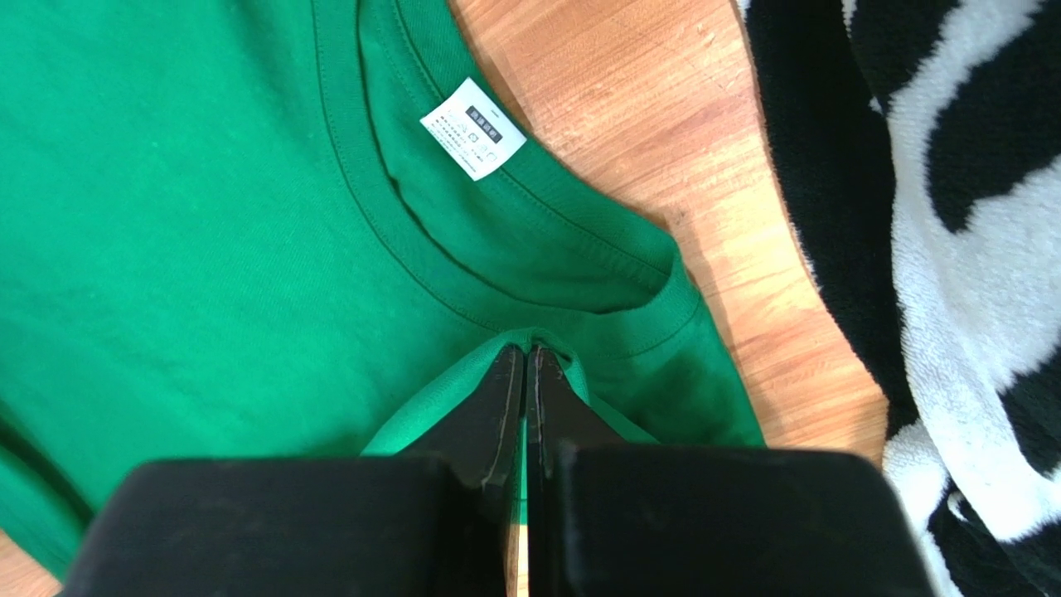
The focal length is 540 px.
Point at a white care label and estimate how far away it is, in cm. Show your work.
Position in the image: (469, 125)
Endpoints: (446, 100), (502, 163)
Apparent size = sqrt((502 - 446)^2 + (163 - 100)^2) = 84 px
Real size: about 3.1 cm
Distance from the camera = focal length * real size / apparent size = 540 * 3.1 / 84 = 19.9 cm
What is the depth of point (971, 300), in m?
0.123
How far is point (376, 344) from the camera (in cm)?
26.2
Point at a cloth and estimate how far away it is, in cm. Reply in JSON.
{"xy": [912, 84], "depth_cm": 10.6}
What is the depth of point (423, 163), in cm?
21.2
